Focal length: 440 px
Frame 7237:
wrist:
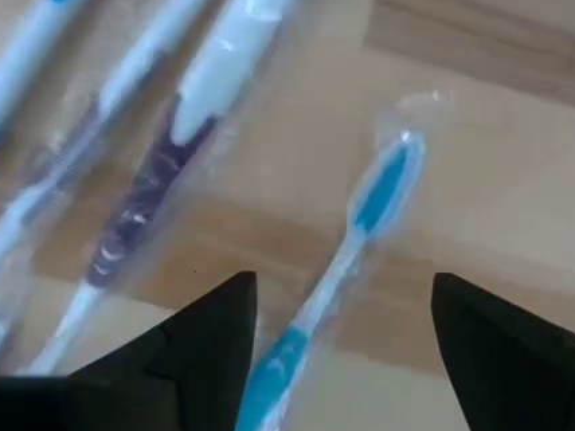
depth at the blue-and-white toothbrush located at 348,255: 128 mm
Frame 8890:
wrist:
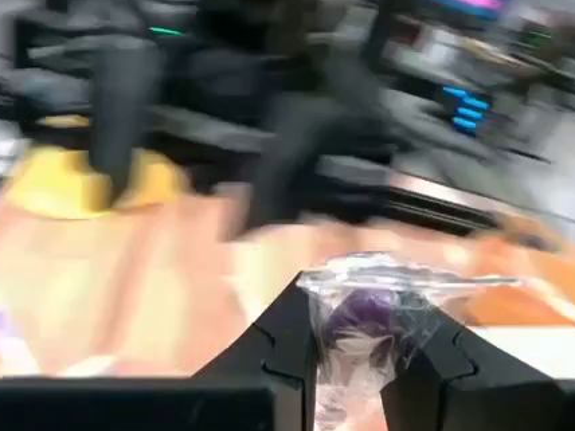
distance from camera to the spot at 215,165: 213 mm
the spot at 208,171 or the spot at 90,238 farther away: the spot at 90,238
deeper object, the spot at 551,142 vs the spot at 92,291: the spot at 551,142
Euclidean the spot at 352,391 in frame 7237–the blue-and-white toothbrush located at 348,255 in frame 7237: 44 mm
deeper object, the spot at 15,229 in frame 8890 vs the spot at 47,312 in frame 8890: the spot at 15,229 in frame 8890
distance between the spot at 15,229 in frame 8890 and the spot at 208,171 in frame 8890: 259 mm
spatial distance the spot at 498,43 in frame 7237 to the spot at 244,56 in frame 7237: 70 mm
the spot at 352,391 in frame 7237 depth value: 136 mm
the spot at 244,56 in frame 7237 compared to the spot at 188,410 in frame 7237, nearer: the spot at 188,410 in frame 7237
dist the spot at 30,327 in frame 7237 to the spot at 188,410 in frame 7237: 94 mm
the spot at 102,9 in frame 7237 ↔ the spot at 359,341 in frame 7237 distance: 120 mm
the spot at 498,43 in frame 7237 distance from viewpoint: 118 mm
